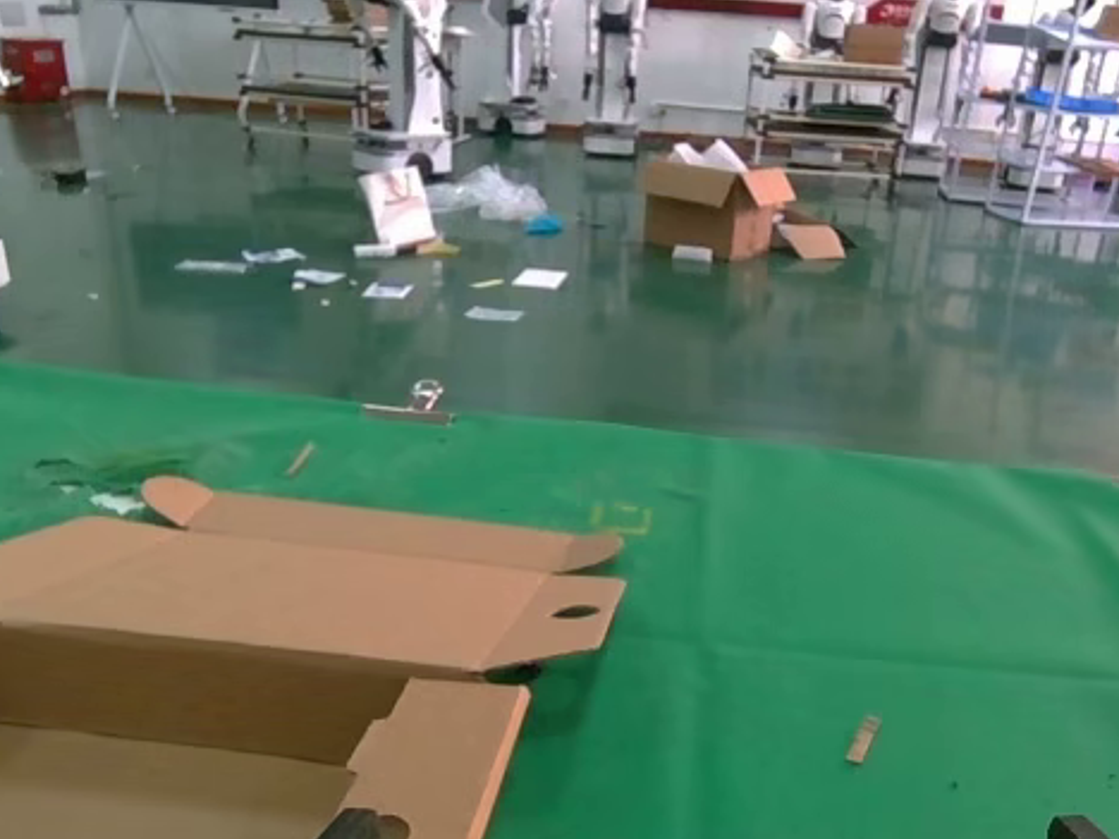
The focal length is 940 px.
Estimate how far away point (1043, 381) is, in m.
3.110
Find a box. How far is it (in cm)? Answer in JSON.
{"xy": [713, 209], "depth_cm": 408.3}
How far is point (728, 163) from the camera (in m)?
4.136
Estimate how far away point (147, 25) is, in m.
5.770
